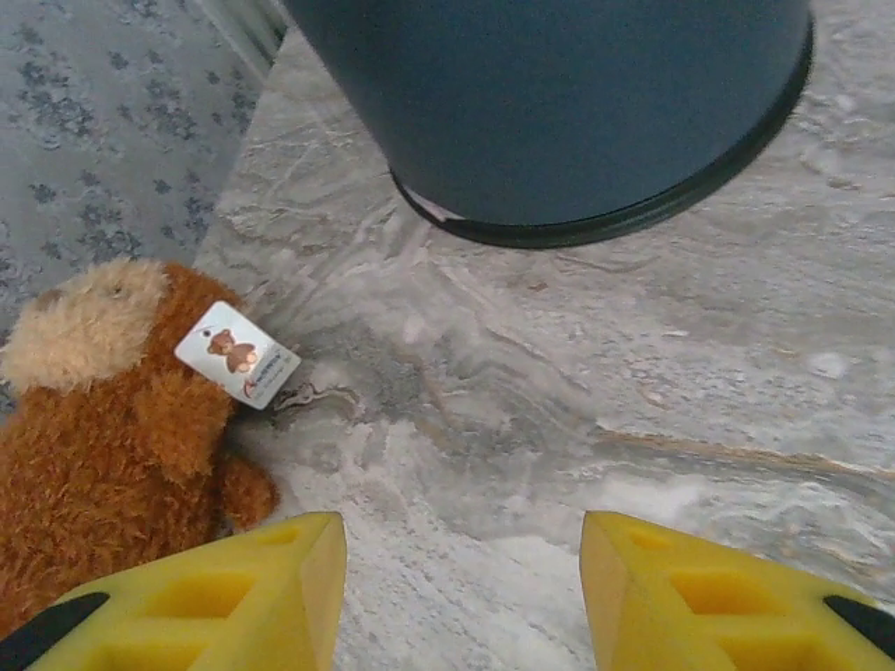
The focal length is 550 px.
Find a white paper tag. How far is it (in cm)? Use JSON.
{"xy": [225, 348], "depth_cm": 25.3}
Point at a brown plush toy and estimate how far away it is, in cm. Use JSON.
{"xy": [119, 481], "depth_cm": 21.9}
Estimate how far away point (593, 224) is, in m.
0.252
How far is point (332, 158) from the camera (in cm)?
36.6
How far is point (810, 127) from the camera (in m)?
0.243
